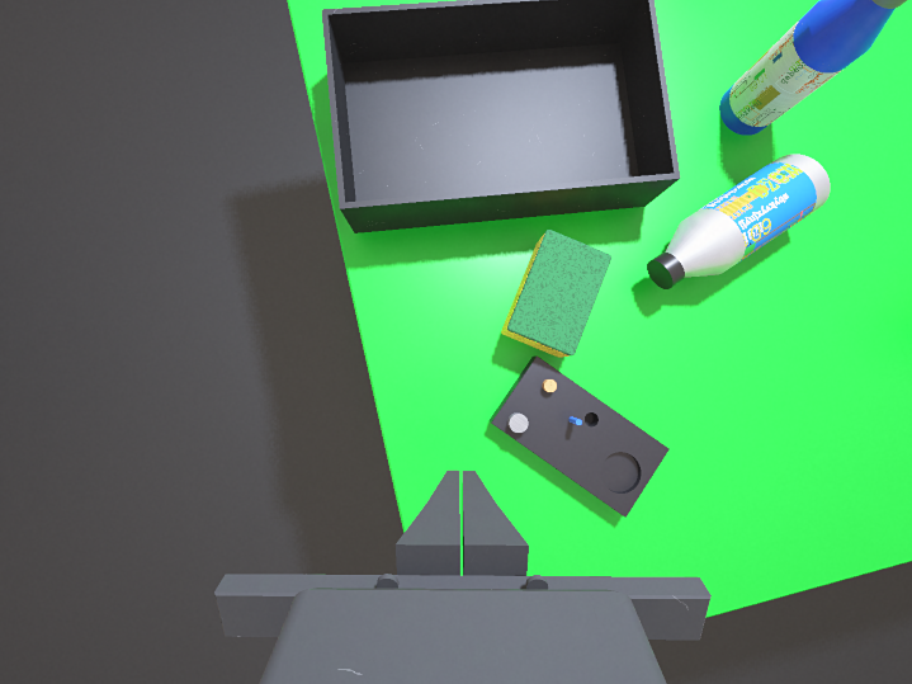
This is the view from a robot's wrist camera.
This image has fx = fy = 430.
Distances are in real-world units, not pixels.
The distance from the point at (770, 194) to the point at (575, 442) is 0.26 m.
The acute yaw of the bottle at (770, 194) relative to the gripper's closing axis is 33 deg.
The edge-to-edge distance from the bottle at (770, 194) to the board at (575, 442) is 0.11 m.
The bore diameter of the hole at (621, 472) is 0.04 m.
